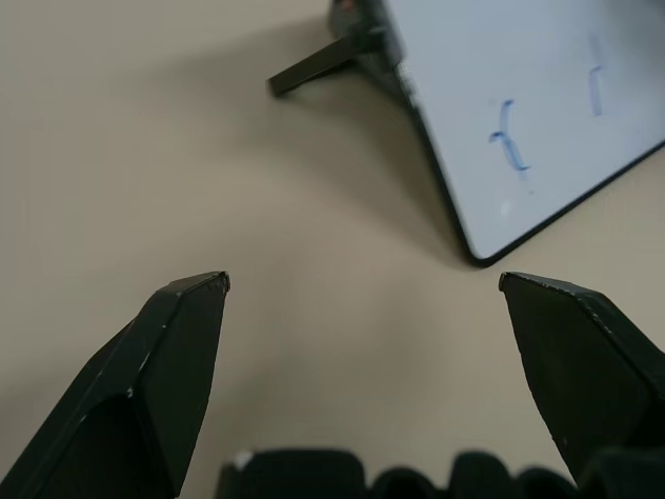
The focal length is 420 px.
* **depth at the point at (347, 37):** 0.145 metres
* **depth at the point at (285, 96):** 0.198 metres
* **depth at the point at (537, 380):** 0.086 metres
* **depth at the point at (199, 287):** 0.082 metres
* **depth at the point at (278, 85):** 0.189 metres
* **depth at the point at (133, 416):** 0.059 metres
